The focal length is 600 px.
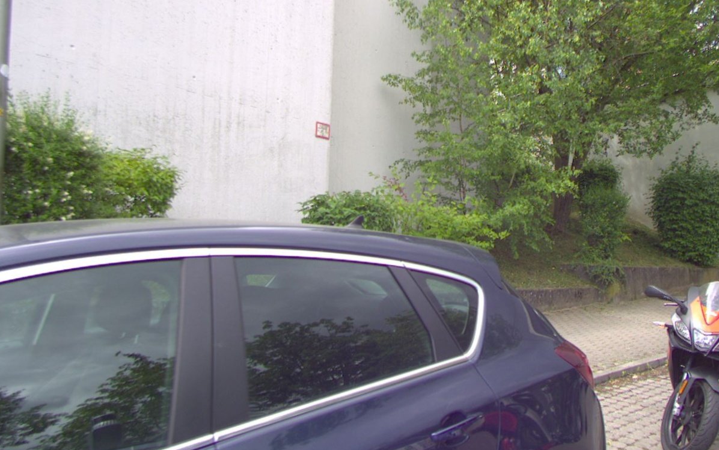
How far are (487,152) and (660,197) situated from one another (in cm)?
719

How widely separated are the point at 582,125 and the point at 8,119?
8.81 metres

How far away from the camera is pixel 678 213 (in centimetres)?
1392

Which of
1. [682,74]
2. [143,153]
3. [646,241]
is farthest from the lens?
[646,241]

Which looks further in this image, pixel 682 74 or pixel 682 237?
pixel 682 237

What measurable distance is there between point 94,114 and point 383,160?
19.0 feet

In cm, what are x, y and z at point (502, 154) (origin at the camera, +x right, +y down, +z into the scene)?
(249, -116, 1017)

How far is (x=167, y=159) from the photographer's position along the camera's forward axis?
691cm

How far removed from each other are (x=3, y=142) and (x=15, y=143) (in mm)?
76

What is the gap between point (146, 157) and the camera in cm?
574

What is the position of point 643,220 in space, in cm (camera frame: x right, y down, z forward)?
(849, -14, 1737)

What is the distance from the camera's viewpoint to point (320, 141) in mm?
8450

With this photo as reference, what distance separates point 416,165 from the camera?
11.6 metres

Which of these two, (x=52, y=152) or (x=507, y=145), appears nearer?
(x=52, y=152)

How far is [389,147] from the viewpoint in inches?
445

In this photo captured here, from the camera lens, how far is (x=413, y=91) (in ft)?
35.5

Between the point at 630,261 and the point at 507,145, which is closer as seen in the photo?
the point at 507,145

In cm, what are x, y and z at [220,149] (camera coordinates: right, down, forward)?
(-168, -89, 736)

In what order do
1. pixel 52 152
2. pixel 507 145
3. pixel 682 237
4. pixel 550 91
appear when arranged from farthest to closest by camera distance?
pixel 682 237
pixel 550 91
pixel 507 145
pixel 52 152

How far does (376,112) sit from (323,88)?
2.71 m

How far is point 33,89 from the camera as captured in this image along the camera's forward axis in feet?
19.6

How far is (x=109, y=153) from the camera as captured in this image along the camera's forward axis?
5546 millimetres

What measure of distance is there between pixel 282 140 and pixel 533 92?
5039 mm
